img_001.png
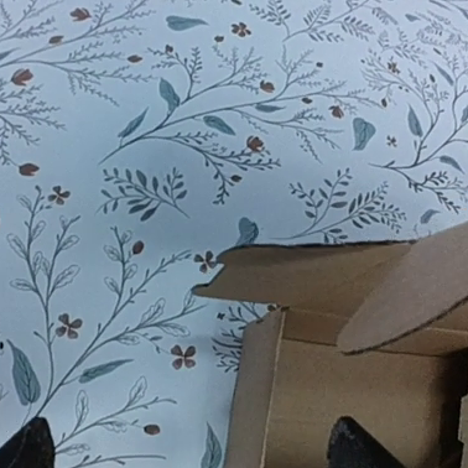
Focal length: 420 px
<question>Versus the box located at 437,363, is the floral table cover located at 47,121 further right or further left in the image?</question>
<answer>Left</answer>
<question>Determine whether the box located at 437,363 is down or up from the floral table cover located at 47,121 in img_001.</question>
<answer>Down</answer>
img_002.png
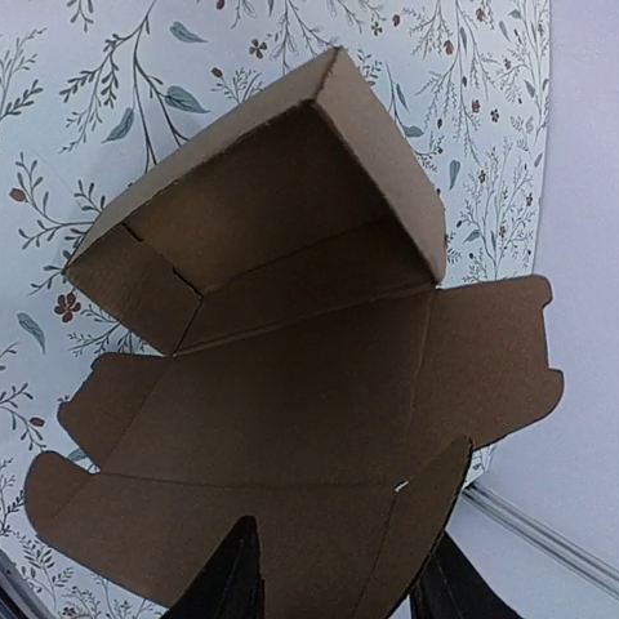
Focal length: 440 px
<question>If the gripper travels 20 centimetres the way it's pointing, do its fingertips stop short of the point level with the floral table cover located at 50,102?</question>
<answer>No</answer>
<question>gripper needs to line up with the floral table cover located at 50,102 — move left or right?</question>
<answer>Left</answer>
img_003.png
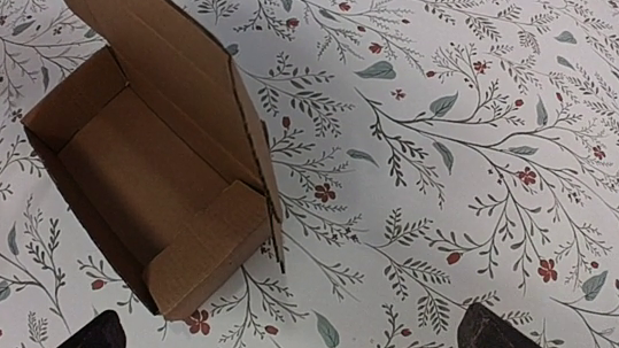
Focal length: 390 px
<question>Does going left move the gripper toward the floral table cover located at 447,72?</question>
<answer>No</answer>
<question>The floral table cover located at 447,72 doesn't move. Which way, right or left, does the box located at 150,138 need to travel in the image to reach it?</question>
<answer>Right</answer>
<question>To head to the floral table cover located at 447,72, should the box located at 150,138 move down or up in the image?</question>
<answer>Up</answer>
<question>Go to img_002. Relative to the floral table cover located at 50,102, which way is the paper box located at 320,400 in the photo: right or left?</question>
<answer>Right</answer>
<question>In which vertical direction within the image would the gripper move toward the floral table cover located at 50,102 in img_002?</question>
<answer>Up</answer>
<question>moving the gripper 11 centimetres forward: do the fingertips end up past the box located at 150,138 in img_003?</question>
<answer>No</answer>
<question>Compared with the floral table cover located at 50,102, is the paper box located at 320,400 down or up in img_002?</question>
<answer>Down</answer>
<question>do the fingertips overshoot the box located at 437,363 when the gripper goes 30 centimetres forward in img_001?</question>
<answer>Yes</answer>
